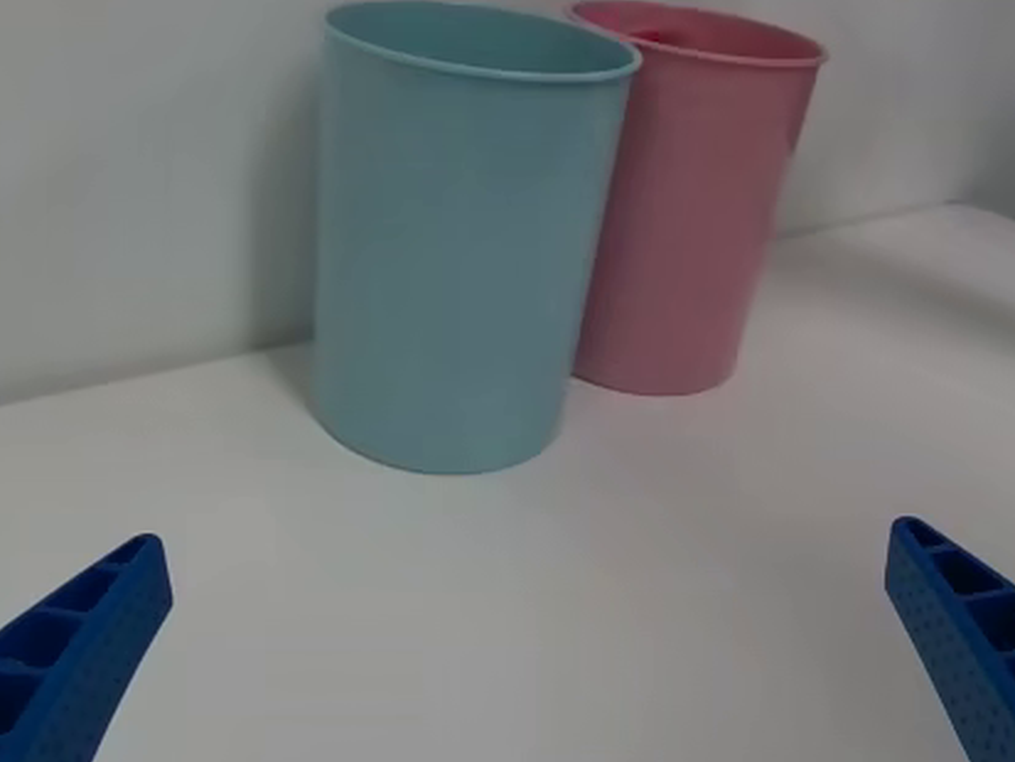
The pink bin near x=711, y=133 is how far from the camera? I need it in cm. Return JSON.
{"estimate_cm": 53.1}

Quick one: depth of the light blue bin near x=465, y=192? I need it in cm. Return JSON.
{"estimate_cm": 43.5}

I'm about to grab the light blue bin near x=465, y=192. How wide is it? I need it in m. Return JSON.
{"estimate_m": 0.136}

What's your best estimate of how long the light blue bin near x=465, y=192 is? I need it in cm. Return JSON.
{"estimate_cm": 26.3}

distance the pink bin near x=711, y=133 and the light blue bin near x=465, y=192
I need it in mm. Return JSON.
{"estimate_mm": 165}

